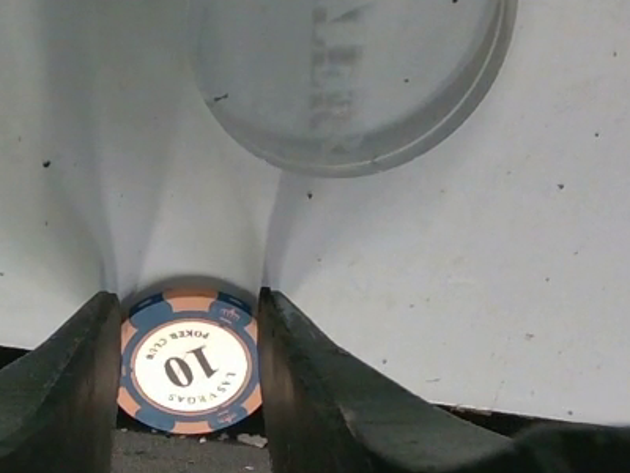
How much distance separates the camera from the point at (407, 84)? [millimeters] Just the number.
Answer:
132
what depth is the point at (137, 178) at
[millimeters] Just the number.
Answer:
134
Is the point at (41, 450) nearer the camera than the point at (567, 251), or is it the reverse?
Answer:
point at (41, 450)
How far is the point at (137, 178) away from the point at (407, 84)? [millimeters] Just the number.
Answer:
55
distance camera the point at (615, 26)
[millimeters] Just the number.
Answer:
139
